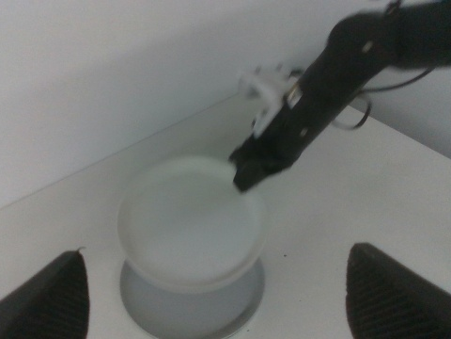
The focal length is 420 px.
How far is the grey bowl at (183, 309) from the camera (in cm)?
52.7
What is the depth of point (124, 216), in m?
0.55
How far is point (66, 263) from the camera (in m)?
0.11
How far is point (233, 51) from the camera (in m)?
0.81
